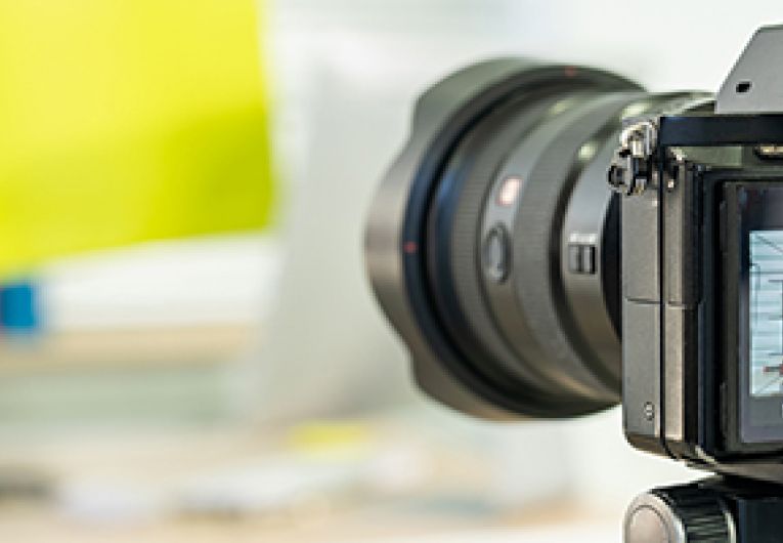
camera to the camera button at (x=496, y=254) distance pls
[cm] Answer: About 74 centimetres.
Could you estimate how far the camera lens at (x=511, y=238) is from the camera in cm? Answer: About 74 centimetres.
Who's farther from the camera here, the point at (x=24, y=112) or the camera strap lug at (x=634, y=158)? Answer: The point at (x=24, y=112).
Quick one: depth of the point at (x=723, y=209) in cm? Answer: About 64 centimetres.
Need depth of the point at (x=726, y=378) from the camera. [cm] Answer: About 64 centimetres.
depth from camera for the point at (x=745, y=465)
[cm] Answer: About 65 centimetres.
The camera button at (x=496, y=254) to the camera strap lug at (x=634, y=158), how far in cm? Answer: About 10 centimetres.
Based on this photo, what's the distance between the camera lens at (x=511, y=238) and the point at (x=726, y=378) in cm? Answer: About 11 centimetres.
